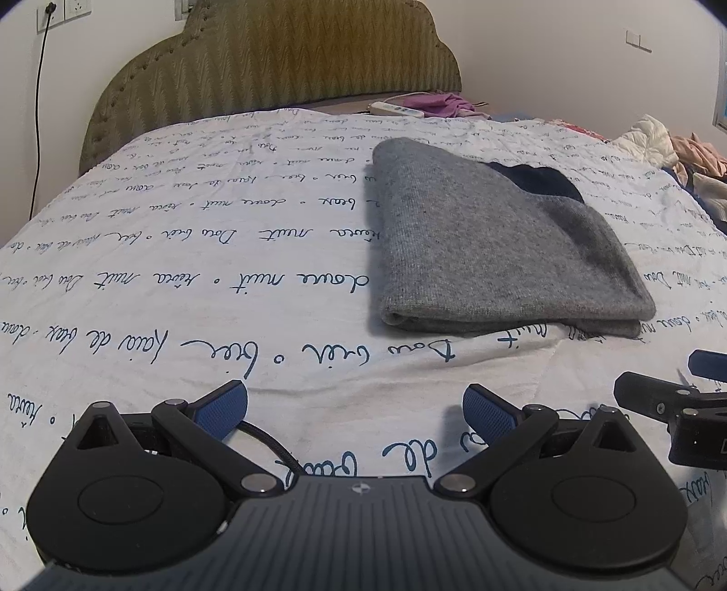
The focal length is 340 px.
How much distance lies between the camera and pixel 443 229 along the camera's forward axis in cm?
23.0

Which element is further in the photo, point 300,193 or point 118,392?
point 300,193

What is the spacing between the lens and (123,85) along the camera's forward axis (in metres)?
0.624

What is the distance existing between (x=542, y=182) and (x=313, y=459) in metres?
0.344

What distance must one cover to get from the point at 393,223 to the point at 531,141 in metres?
0.632

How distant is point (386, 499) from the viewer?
0.057 meters

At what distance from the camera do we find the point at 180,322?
19.8cm

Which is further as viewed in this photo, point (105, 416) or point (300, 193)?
point (300, 193)

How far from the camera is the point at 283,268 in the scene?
9.59 inches

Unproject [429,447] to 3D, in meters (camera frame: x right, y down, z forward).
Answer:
(0.031, 0.064, 0.142)

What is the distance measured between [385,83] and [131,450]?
5.748 ft

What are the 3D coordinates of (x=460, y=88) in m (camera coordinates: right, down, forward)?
(0.689, -1.484, 1.914)

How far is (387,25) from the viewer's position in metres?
1.201

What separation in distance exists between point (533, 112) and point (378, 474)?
2301 mm

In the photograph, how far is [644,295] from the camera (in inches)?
7.60

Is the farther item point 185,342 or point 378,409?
point 185,342

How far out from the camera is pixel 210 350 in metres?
0.182

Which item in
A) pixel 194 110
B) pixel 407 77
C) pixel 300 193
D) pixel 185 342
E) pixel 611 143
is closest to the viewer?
pixel 185 342

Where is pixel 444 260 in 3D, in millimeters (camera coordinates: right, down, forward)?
(54, -28, 211)

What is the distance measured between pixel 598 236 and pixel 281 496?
0.289 meters

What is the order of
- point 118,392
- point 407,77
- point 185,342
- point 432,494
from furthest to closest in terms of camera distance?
point 407,77
point 185,342
point 118,392
point 432,494

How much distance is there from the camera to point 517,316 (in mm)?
185

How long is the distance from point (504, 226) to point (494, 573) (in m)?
0.251
